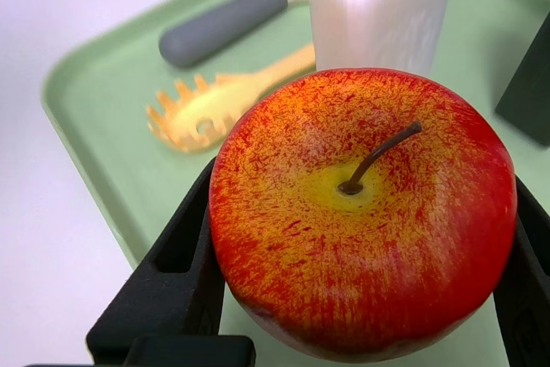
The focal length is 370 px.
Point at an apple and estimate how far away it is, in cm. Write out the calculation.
Location: (362, 214)
Edge pixels: (210, 214), (514, 214)
Apparent span = 514 − 210 = 304 px
Actual span ≈ 6.9 cm
Distance = focal length × actual span / apparent span = 370 × 6.9 / 304 = 8.4 cm
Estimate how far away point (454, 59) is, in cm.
22.4
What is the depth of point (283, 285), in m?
0.074
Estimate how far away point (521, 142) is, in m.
0.191
